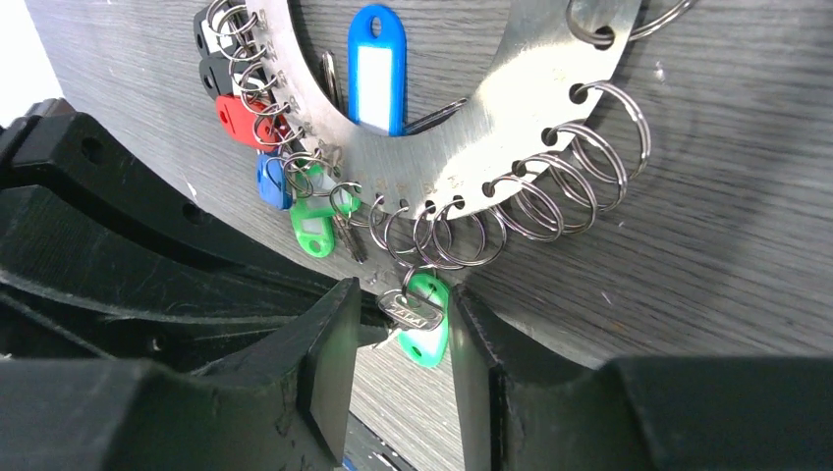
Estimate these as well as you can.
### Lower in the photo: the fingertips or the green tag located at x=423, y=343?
The green tag located at x=423, y=343.

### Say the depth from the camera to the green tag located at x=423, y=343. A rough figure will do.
17 cm.

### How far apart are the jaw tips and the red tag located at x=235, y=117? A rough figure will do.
12 cm.

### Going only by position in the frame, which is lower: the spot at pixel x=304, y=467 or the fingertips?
The spot at pixel x=304, y=467.

